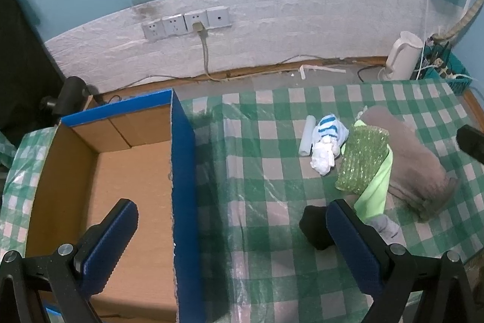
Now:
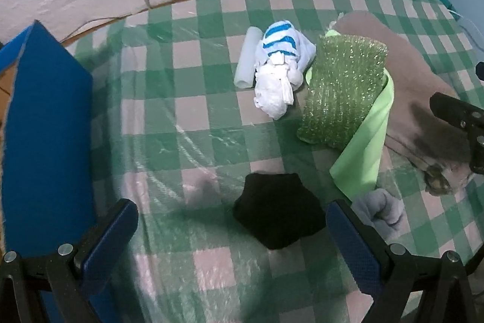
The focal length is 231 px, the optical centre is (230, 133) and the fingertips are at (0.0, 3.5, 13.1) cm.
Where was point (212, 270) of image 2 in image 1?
[281, 264]
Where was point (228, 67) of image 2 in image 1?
[294, 141]
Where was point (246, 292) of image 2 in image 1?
[301, 279]
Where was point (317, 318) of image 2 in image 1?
[345, 300]
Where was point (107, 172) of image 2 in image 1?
[213, 201]
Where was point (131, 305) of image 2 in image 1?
[217, 292]
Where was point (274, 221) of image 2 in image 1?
[320, 235]
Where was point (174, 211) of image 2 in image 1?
[261, 226]
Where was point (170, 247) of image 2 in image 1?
[257, 248]
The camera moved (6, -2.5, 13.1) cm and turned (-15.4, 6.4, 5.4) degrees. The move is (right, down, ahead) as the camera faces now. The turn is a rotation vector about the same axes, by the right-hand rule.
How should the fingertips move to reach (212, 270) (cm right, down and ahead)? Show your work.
In image 1: (281, 264)
Lens distortion: too large to triangulate
Depth by eye ≈ 16.3 cm
Right of the camera ≈ -1.5 cm
Down from the camera ≈ 11.0 cm
Offset = (right, down, depth) - fingertips = (-1.5, 11.0, 16.3) - (0.0, 3.5, 13.1) = (-1.5, 7.5, 3.2) cm
Would the fingertips close on that exact spot? no
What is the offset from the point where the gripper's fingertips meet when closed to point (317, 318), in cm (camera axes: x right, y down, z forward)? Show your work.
In image 1: (345, 300)
Lens distortion: significant, but it mostly cancels in the depth
Corrected for the turn = (345, 300) rotated by (15.4, -6.4, -5.4) degrees = (312, 206)
Disparity in y = 206 - 318 = -112 px
Pixels from centre = 206 - 133 = 73 px
Depth = (focal length × move down - pixels from centre × move ahead) / disparity = (231 × (-2.5) - 73 × 13.1) / (-112) = (-577.5 - 956.3) / (-112) = -1533.8 / (-112) = 13.7 cm
Right of the camera ≈ 7.3 cm
Down from the camera ≈ 15.5 cm
Offset = (right, down, depth) - fingertips = (7.3, 15.5, 13.7) - (0.0, 3.5, 13.1) = (7.3, 12.0, 0.6) cm
Would the fingertips close on that exact spot? no
